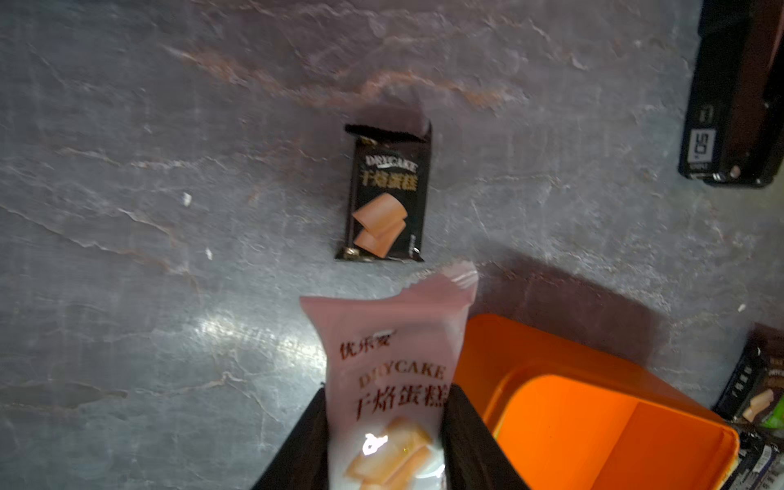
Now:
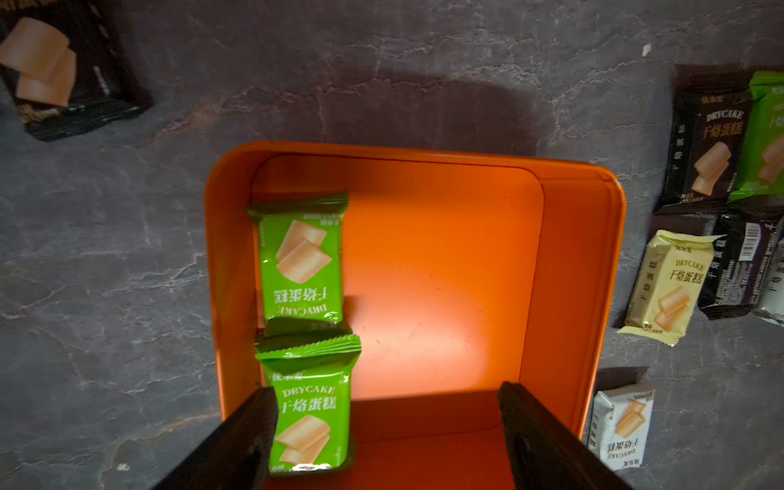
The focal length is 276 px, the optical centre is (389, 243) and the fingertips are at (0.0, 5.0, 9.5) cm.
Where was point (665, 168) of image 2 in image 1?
[724, 389]
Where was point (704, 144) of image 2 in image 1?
[761, 388]
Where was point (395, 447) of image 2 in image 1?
out of view
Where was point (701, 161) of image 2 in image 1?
[755, 398]
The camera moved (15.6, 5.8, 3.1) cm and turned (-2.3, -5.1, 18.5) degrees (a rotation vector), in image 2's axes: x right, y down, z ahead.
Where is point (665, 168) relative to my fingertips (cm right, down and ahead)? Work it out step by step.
Same point in image 1: (724, 389)
Lens distortion: small
With the camera's turn undone = (724, 389) rotated by (2.3, 5.1, -18.5) degrees = (820, 263)
Shift in x = 820 − 665 = 155 px
Pixels from centre = 820 − 389 = 431 px
Depth = (focal length × move right − pixels from centre × move ahead) ÷ shift = (276 × 15.6 − 431 × 3.1) ÷ 155 = (4305.6 − 1336.1) ÷ 155 = 2969.5 ÷ 155 = 19.2 cm
Right of the camera ≈ 19.3 cm
Down from the camera ≈ -4.9 cm
Offset = (right, down, depth) − fingertips = (19.3, -4.9, 19.2) − (0.0, 5.0, 9.5) = (19.3, -9.9, 9.7) cm
Between the fingers? no
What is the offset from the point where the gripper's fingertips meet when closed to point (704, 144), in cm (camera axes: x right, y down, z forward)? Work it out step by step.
Same point in image 1: (761, 388)
Lens distortion: small
With the camera's turn undone = (761, 388) rotated by (2.3, 5.1, -18.5) degrees = (865, 249)
Shift in x = 865 − 704 = 161 px
Pixels from centre = 865 − 389 = 476 px
Depth = (focal length × move right − pixels from centre × move ahead) ÷ shift = (276 × 15.6 − 476 × 3.1) ÷ 161 = (4305.6 − 1475.6) ÷ 161 = 2830 ÷ 161 = 17.6 cm
Right of the camera ≈ 20.2 cm
Down from the camera ≈ -5.9 cm
Offset = (right, down, depth) − fingertips = (20.2, -5.9, 17.6) − (0.0, 5.0, 9.5) = (20.2, -10.9, 8.1) cm
Between the fingers? no
